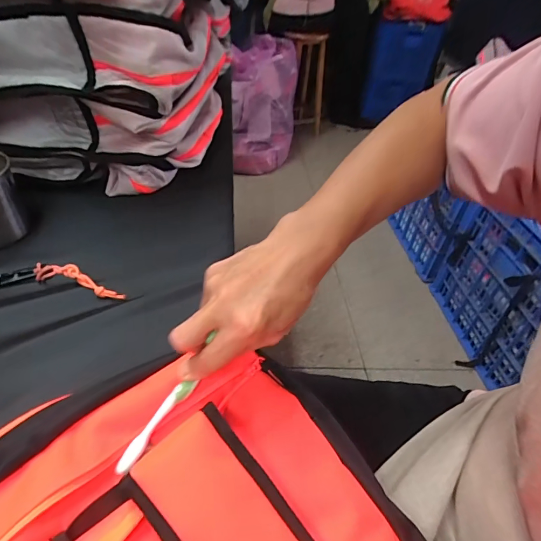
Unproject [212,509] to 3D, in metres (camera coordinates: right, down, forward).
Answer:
(-0.039, 0.160, 0.242)

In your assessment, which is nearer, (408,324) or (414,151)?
(414,151)

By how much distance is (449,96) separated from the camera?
1.175ft

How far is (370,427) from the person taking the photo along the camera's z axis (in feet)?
1.407

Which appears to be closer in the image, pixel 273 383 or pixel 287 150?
pixel 273 383

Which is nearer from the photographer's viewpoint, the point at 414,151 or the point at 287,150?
the point at 414,151

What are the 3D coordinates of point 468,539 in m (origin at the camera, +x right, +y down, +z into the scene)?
(0.168, 0.231, 0.325)

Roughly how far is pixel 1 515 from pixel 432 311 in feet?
5.228

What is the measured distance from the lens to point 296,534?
9.71 inches

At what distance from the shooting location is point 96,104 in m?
0.506

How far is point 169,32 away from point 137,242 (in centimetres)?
24.7

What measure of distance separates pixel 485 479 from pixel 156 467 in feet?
0.936

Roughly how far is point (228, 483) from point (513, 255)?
4.208 ft

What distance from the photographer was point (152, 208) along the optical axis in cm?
59.3

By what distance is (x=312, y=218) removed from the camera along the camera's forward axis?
0.322 meters

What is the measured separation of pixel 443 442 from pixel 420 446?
0.029 m

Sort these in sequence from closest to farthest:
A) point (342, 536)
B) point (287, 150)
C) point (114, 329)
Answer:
point (342, 536) → point (114, 329) → point (287, 150)

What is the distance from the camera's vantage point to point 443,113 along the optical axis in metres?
0.357

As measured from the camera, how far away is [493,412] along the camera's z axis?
388mm

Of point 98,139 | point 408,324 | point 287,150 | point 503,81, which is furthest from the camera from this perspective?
point 287,150

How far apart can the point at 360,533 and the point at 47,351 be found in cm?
33.9

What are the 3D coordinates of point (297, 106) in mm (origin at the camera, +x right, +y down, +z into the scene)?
(164, -1078, 2789)

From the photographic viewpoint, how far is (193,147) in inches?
25.70
